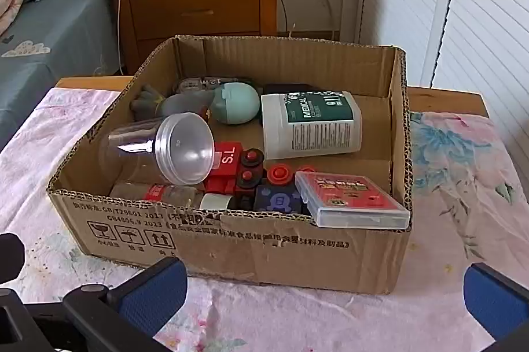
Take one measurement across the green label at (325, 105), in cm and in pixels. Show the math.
True span ≈ 5.5 cm
Endpoints: (285, 107), (349, 105)
Span in the image = sqrt((349 - 285)^2 + (107 - 105)^2) = 64 px
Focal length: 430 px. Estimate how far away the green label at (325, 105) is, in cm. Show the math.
Distance from the camera = focal length * true span / span in the image = 430 * 5.5 / 64 = 37.0 cm
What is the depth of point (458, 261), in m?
0.326
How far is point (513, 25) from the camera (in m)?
0.564
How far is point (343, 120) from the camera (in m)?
0.356
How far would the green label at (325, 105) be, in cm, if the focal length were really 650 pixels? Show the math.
Distance from the camera = focal length * true span / span in the image = 650 * 5.5 / 64 = 55.9 cm
